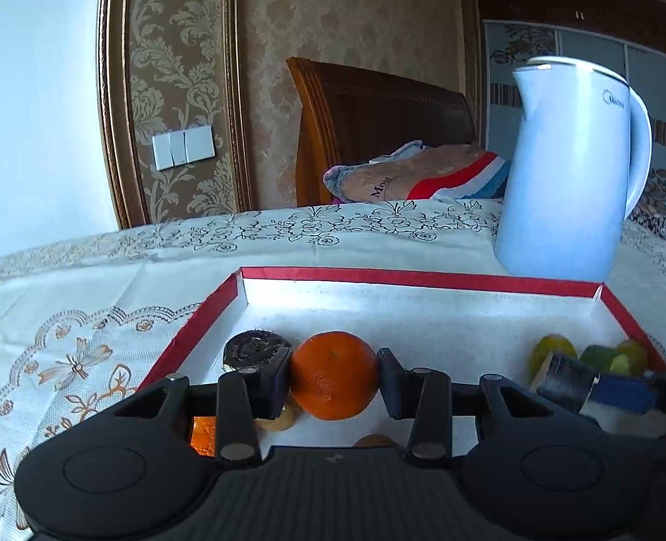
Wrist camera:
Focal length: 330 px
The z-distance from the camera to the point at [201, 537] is 3.5 cm.
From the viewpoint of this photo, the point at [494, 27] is 242.7 cm away.
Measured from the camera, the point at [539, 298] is 22.6 cm away.
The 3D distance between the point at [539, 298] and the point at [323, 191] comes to 92.6 cm.
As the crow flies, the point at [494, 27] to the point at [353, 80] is 277.0 cm.
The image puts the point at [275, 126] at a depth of 101.4 cm.
